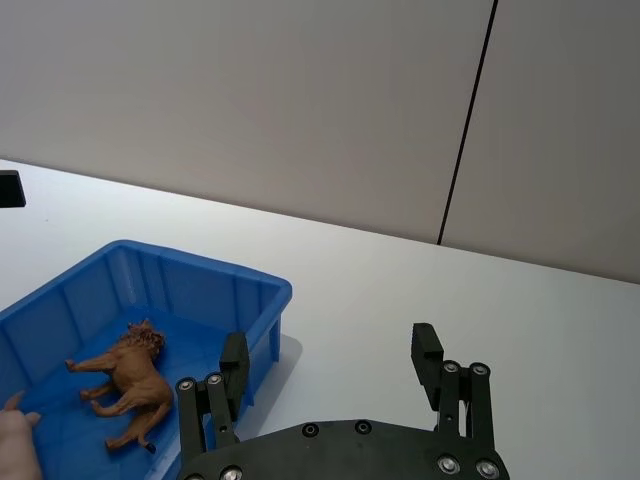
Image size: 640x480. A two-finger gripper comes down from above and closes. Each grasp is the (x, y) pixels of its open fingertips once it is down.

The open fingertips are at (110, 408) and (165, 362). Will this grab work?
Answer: No

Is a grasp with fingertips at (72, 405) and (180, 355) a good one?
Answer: Yes

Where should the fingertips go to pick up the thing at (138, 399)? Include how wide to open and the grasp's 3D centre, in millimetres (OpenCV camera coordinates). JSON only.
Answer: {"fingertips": [[78, 423], [175, 368]], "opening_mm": 73, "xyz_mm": [-142, 116, 295]}

